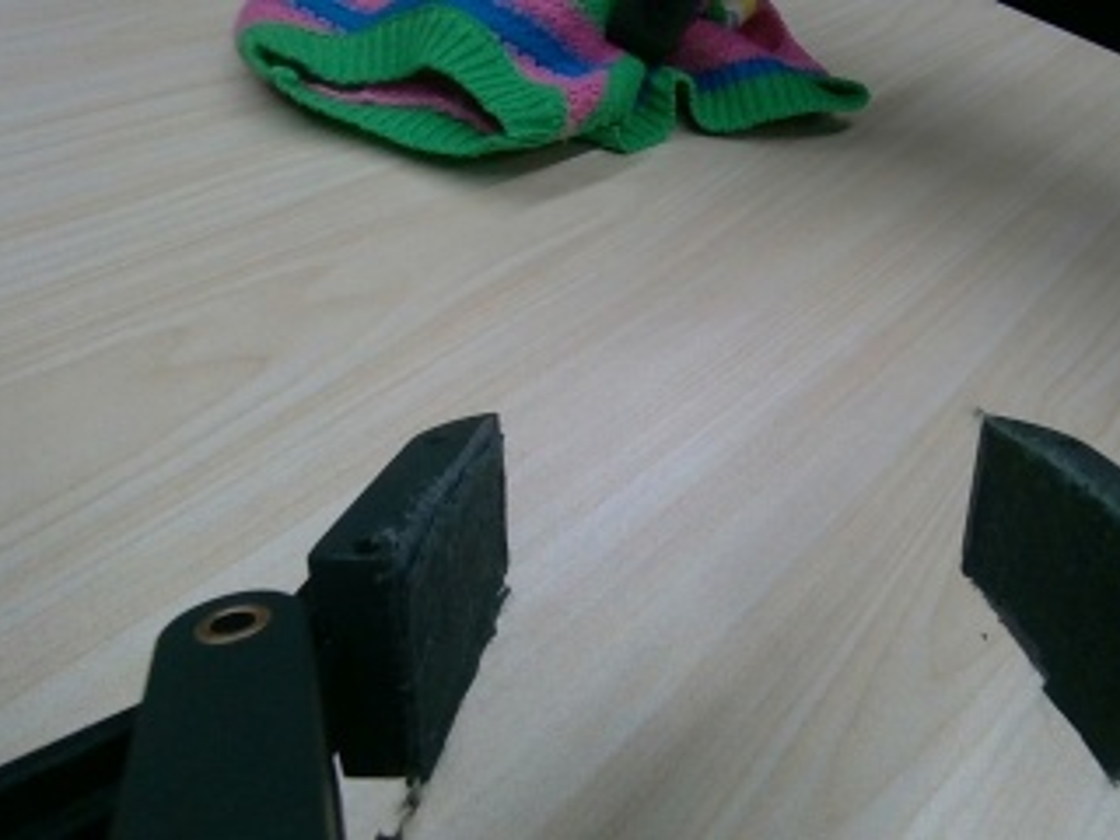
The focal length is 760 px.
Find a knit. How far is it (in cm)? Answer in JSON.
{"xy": [463, 78], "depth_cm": 24.3}
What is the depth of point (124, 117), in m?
0.249
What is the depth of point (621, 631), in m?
0.160
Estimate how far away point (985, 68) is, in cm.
37.1
